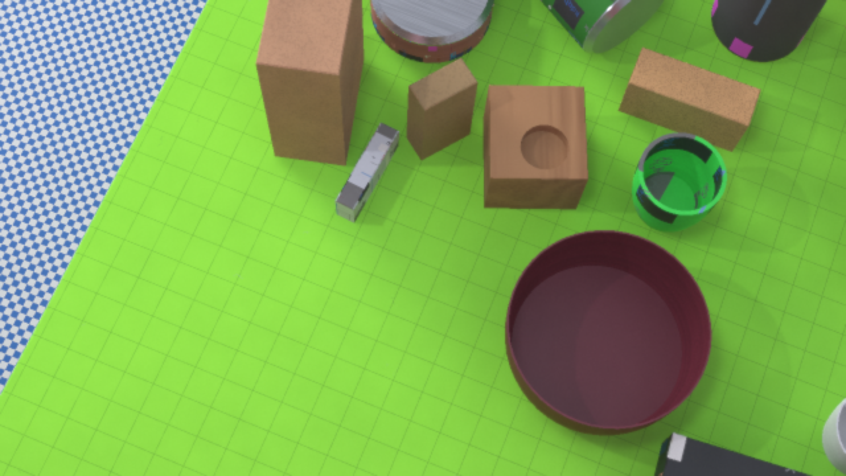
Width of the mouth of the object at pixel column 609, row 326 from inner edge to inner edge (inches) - 4.8 inches
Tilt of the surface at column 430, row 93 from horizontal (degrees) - 0°
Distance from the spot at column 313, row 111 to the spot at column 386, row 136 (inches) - 2.8 inches
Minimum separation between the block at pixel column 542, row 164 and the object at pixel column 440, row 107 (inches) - 0.4 inches
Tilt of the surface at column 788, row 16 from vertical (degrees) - 0°
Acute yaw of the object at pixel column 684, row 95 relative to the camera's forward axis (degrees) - 73°
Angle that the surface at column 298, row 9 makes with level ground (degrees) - 0°
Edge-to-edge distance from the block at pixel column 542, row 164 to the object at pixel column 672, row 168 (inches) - 1.2 inches
